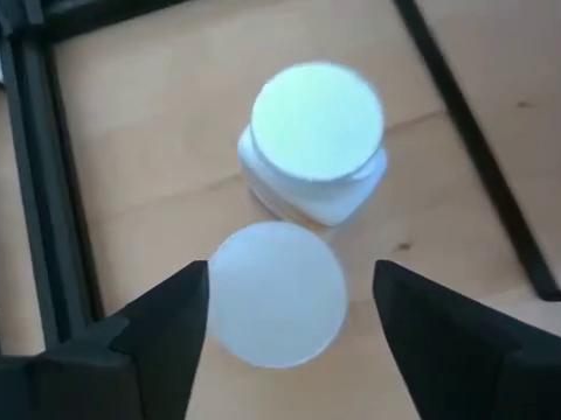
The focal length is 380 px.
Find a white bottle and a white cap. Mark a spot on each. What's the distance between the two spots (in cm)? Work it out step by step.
White bottle: at (317, 130), depth ≈ 11.1 cm
White cap: at (278, 293), depth ≈ 11.5 cm
Difference in the image plane ≈ 5.0 cm
Depth difference = 11.5 − 11.1 = 0.4 cm
Distance = √(difference in the image plane² + depth difference²) = √(5.0² + 0.4²) = 5.0 cm
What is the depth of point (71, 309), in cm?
16.5
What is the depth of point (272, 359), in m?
0.111
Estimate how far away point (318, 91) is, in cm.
11.3
